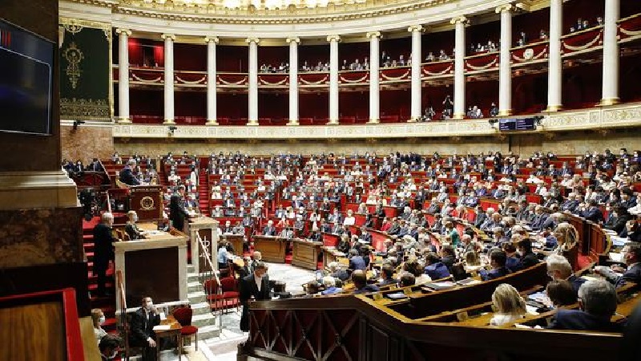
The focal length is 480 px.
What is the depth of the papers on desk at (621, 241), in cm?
829.7
